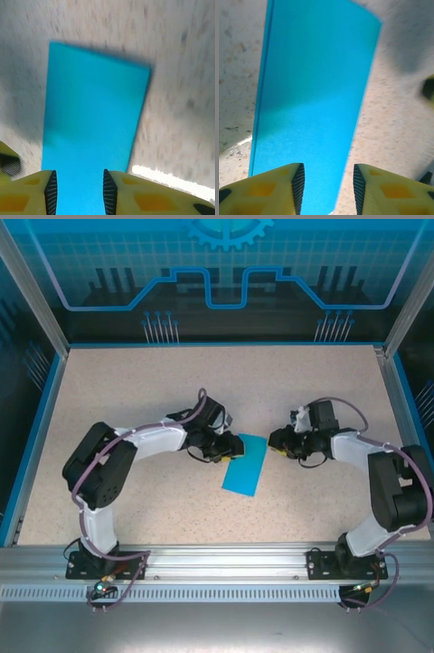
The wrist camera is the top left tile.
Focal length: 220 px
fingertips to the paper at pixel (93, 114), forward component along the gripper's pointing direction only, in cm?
6.8 centimetres

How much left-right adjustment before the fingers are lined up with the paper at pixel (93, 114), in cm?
1.0 centimetres to the right

